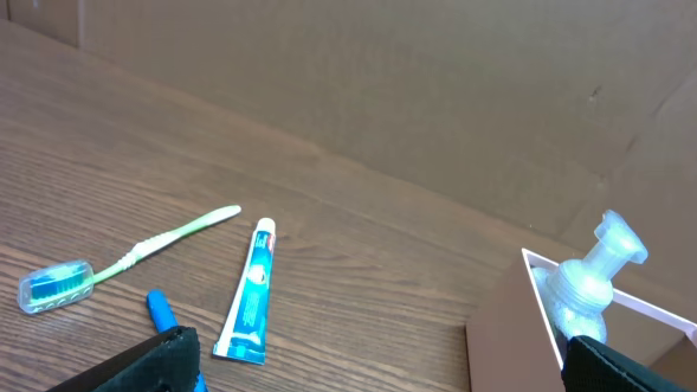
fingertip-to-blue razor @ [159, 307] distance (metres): 0.217
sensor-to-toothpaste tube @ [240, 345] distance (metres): 0.259
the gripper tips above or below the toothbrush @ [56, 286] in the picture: below
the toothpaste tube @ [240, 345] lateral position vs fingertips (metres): left: 0.093
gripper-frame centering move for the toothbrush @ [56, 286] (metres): left: 0.199 / down: 0.071
